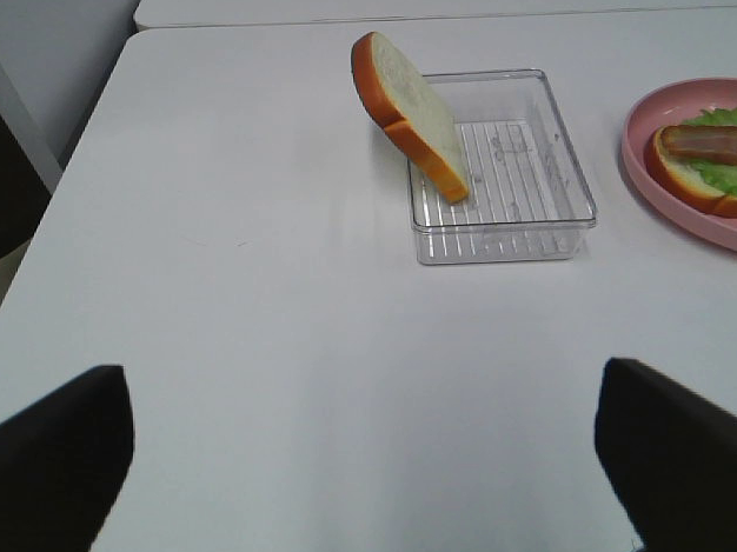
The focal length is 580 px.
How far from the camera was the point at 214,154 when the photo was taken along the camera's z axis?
0.543 m

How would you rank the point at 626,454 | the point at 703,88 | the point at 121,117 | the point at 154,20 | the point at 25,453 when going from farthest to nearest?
the point at 154,20
the point at 121,117
the point at 703,88
the point at 626,454
the point at 25,453

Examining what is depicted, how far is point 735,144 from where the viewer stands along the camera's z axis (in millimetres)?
469

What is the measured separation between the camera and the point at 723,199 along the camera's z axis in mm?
455

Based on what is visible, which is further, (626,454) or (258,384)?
(258,384)

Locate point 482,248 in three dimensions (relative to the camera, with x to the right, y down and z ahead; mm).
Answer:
(87, -21, 446)

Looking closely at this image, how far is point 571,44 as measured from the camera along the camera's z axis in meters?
0.641

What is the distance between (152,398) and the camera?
392 mm

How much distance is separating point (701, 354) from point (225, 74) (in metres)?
0.519

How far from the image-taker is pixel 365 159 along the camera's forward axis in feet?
1.750

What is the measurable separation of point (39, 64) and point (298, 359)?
39.4 cm

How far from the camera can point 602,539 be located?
33.1 cm

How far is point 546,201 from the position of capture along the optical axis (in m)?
0.493

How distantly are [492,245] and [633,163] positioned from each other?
0.482 ft

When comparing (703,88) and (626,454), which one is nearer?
(626,454)

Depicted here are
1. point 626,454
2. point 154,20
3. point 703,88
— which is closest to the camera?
point 626,454

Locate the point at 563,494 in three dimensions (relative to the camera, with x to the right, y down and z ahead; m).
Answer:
(0.113, 0.126, 0.346)

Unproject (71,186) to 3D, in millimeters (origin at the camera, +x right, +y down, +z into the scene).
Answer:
(-267, -81, 522)

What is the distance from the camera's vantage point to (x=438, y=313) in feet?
1.402

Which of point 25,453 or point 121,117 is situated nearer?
point 25,453

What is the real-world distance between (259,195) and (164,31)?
0.320m

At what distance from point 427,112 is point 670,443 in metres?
0.408
